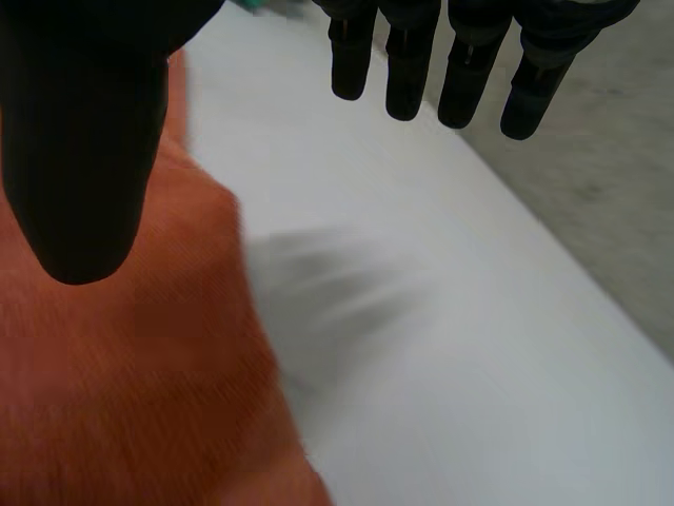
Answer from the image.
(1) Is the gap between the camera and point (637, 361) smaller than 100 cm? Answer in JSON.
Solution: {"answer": true}
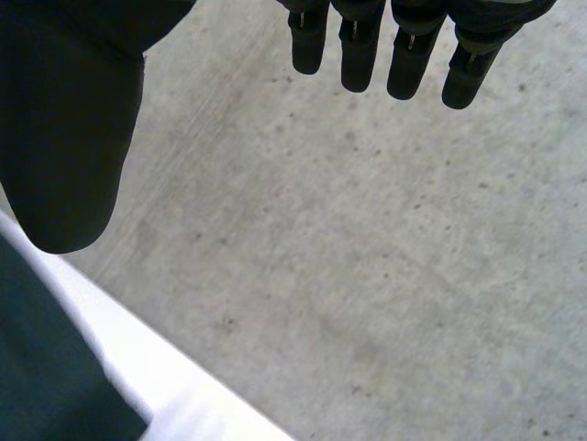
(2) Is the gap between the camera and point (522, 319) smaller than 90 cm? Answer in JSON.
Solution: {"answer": true}
